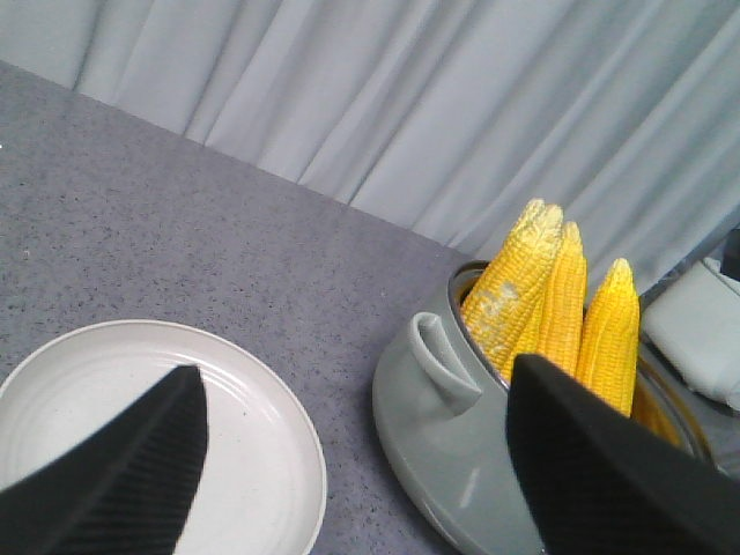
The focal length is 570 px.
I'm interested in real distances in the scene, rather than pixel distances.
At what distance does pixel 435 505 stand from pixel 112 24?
0.595 meters

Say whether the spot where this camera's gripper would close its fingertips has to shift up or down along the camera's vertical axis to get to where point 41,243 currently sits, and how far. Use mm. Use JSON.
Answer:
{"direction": "up", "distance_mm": 37}

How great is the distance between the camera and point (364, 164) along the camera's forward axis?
79.5 cm

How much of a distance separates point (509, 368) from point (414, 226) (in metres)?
0.445

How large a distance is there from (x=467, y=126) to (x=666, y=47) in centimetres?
28.4

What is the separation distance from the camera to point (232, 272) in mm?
548

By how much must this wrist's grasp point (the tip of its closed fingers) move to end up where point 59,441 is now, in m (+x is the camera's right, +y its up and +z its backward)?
(-0.167, -0.076, -0.203)

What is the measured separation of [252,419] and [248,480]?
47 millimetres

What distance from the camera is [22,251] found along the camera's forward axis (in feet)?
1.415

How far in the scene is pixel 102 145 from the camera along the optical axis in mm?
607

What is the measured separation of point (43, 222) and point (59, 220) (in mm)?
15

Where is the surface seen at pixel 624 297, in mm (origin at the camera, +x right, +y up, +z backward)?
(233, -40, -504)

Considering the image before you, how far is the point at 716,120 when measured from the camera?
84.9 centimetres

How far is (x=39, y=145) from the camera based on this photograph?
55.1 centimetres

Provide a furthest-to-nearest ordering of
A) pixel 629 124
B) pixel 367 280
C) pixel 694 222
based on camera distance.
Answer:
pixel 694 222
pixel 629 124
pixel 367 280

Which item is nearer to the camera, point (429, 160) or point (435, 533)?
point (435, 533)

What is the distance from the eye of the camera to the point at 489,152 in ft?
2.695

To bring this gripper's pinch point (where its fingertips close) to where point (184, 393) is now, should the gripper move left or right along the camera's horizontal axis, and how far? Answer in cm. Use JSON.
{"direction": "left", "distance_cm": 3.2}

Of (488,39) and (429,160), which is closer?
(488,39)

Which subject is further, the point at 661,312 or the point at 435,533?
the point at 661,312

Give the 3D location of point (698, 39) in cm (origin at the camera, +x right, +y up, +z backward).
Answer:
(45.1, 28.1, -76.5)

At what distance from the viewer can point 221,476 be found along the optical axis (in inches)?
14.17

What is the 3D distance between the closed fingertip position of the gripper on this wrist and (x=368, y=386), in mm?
406

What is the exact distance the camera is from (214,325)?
475 millimetres

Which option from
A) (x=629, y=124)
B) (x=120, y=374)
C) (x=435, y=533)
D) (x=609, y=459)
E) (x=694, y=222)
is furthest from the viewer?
(x=694, y=222)

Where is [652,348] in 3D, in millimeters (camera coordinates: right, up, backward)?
(511, -167, -1003)

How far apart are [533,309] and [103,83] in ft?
1.796
